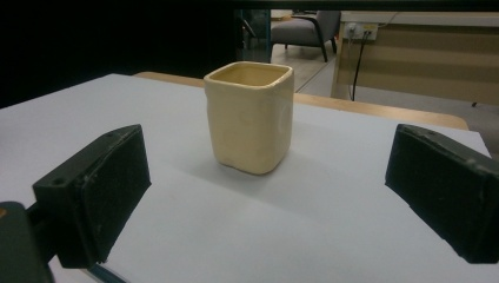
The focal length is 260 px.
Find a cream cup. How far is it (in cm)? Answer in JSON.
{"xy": [252, 116], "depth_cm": 25.8}
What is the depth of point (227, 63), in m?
1.605
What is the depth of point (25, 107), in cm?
52.0
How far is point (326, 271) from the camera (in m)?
0.194
